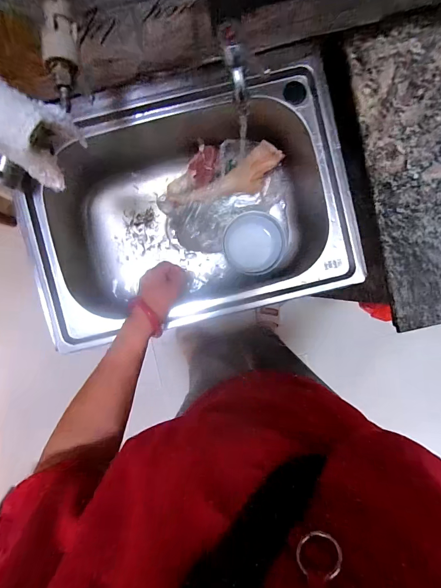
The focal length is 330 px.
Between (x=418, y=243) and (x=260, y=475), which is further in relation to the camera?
(x=418, y=243)

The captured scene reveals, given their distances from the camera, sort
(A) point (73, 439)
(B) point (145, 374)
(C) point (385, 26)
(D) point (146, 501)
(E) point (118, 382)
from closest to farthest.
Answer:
(D) point (146, 501) → (A) point (73, 439) → (E) point (118, 382) → (C) point (385, 26) → (B) point (145, 374)

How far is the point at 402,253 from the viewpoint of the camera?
537 millimetres

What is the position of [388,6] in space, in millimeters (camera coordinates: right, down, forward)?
(243, -416, 481)

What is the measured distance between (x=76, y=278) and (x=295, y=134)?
20.34 inches

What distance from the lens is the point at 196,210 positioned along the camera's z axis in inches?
26.87

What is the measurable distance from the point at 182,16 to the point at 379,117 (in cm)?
32.9

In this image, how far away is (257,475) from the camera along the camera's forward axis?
0.236 m

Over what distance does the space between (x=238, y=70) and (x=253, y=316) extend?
3.102 feet

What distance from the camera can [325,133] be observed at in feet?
1.755

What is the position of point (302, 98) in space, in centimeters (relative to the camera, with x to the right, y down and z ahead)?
(13.4, -32.2, 54.1)

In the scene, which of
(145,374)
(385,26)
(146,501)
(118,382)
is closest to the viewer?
(146,501)

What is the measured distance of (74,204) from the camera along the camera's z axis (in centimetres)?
64.8

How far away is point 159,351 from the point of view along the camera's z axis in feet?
4.052

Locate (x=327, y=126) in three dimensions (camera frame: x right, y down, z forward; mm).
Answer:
(173, -271, 535)

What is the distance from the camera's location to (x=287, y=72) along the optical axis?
532mm

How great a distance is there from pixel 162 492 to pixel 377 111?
0.599 metres

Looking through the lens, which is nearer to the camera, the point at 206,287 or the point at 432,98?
the point at 432,98

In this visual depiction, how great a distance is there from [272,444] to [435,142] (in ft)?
1.788

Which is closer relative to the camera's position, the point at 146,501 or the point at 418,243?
the point at 146,501

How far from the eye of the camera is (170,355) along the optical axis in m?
1.242

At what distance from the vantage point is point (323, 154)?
1.776 ft

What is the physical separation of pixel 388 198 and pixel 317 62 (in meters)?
0.244
